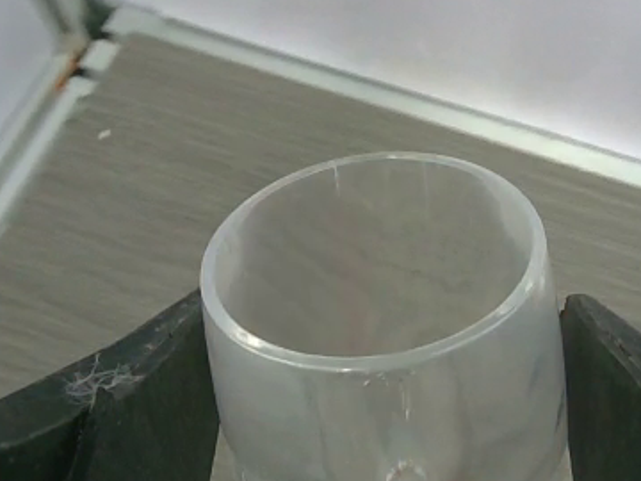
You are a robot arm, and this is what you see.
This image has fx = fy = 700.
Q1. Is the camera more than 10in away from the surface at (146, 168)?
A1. yes

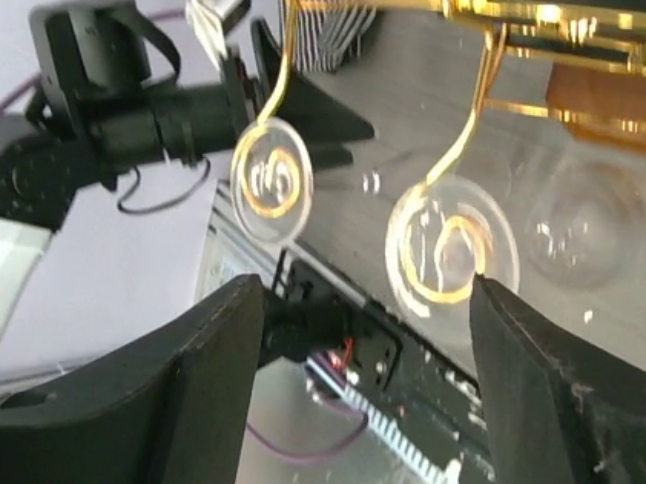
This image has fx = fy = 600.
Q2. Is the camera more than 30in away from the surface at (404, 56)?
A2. no

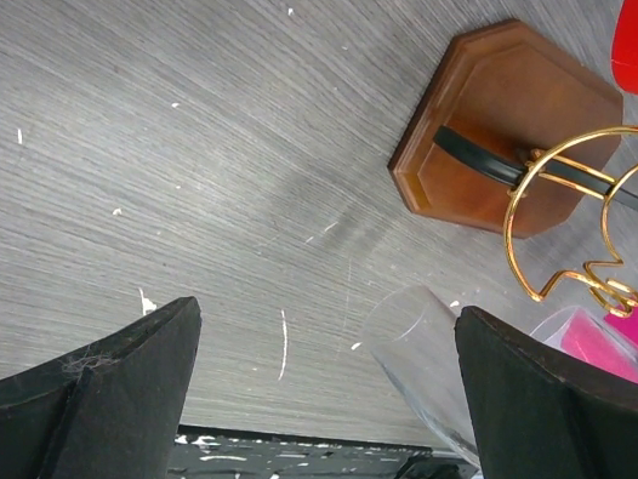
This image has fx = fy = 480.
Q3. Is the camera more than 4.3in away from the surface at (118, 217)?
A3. yes

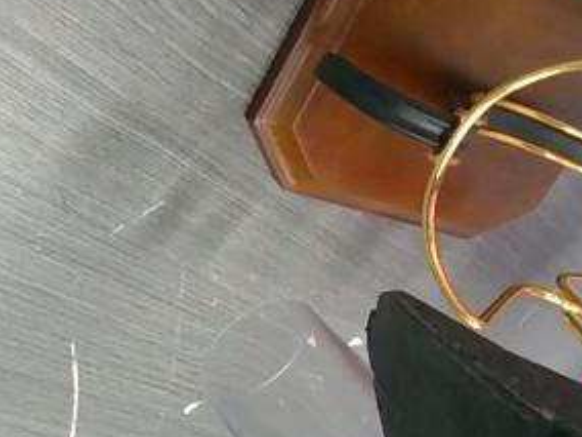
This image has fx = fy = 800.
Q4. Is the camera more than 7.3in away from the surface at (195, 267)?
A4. yes

